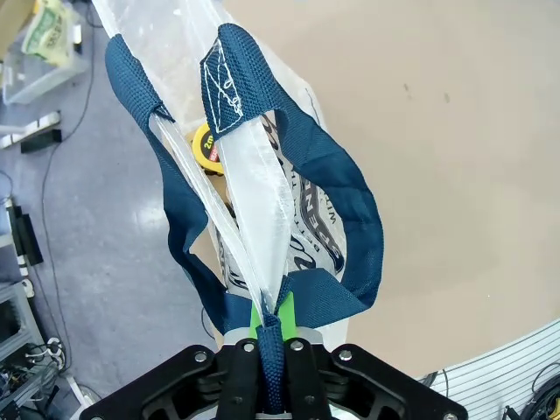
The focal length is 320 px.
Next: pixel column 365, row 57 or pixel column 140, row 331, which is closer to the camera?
pixel column 365, row 57
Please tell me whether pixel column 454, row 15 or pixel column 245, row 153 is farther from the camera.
pixel column 454, row 15
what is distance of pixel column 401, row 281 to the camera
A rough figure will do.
about 0.41 m
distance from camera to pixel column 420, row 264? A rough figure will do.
about 0.40 m
